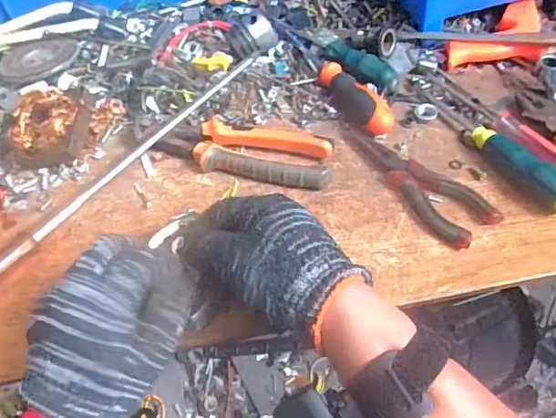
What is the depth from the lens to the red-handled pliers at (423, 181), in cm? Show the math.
Edge pixels: (344, 134), (472, 237)
True size across the view ≈ 14.8 cm
Apparent size = √((472 - 344)² + (237 - 134)²) = 164 px
Focal length ≈ 520 px
Distance = focal length × true size / apparent size = 520 × 14.8 / 164 = 46.9 cm
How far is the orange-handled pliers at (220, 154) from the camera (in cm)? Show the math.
Edge pixels: (133, 132), (326, 186)
True size across the view ≈ 19.1 cm
Apparent size = √((326 - 133)² + (186 - 132)²) = 200 px
Distance = focal length × true size / apparent size = 520 × 19.1 / 200 = 49.7 cm
